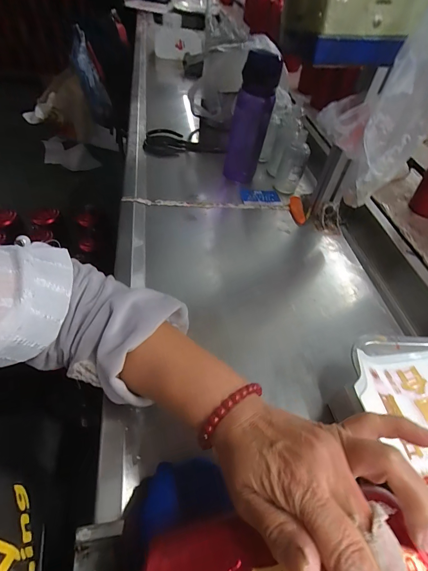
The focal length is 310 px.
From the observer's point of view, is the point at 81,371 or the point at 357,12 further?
the point at 357,12

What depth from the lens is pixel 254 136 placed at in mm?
627

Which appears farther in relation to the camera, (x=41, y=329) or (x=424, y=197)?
(x=424, y=197)

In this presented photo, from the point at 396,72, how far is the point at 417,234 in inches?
13.54

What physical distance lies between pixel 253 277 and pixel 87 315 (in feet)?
1.495

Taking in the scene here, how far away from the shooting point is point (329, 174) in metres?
0.576

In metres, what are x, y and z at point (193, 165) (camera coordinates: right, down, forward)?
(-0.048, -0.285, 0.734)

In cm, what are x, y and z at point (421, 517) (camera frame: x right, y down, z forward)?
(10.7, 11.9, 15.9)

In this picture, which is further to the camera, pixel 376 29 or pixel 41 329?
pixel 376 29

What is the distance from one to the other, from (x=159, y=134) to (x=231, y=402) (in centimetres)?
72.9

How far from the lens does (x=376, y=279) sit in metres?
0.540

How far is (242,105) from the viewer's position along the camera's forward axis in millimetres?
593

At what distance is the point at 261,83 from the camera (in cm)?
56.0

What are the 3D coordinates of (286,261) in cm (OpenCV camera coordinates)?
(15.4, -5.2, 65.9)

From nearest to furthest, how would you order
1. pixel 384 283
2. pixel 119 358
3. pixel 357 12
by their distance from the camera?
pixel 119 358, pixel 357 12, pixel 384 283

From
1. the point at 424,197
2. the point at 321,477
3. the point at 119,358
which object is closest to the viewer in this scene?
the point at 321,477

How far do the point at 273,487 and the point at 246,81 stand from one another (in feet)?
2.041

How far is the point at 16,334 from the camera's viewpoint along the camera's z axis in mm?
236

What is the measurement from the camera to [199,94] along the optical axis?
754mm

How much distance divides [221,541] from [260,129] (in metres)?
0.633

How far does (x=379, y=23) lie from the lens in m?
0.367

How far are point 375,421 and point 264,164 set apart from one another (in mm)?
674

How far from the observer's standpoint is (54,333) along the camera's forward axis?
0.866 feet
